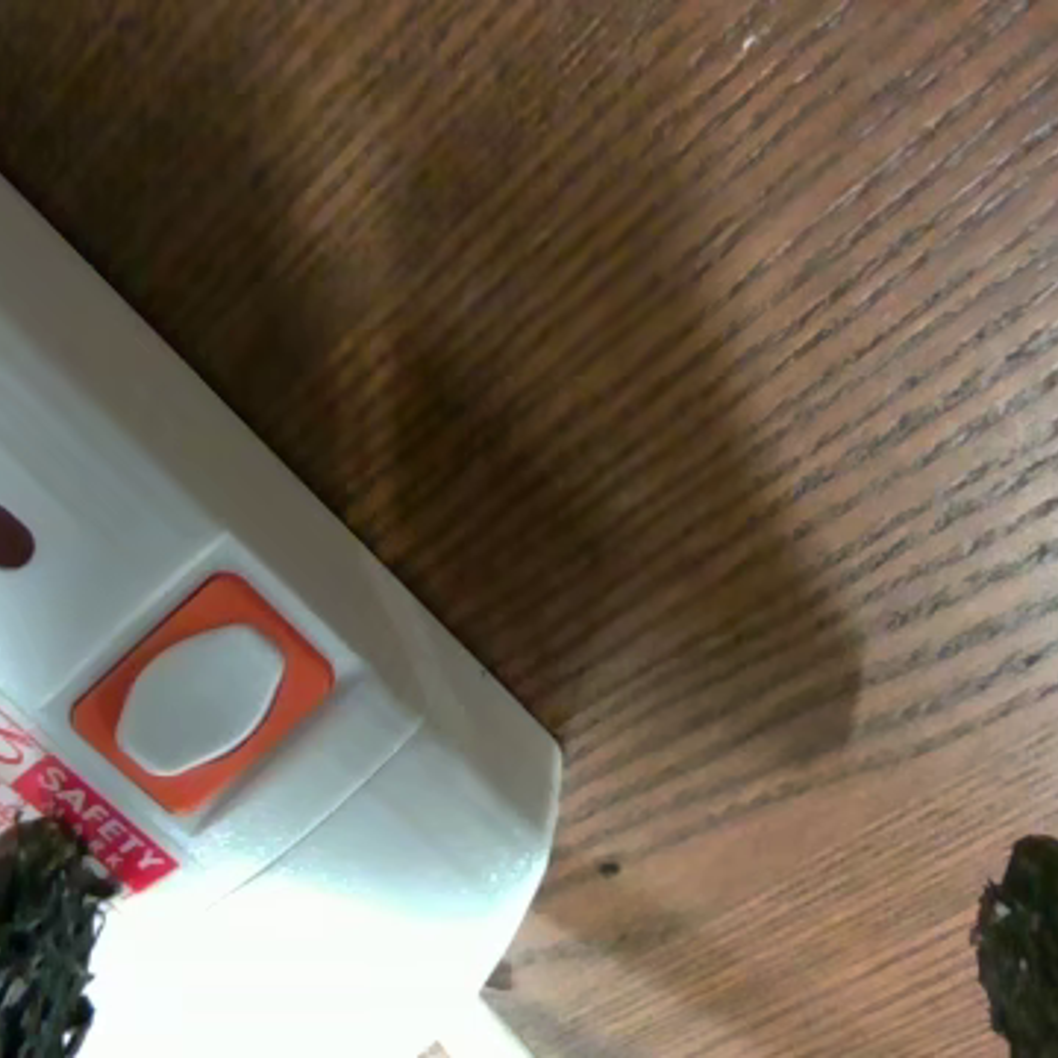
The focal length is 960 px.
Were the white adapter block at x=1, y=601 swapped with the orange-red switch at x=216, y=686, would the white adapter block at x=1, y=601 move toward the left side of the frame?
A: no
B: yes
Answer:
A
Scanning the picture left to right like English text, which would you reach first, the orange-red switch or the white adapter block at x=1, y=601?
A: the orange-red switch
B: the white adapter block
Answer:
B
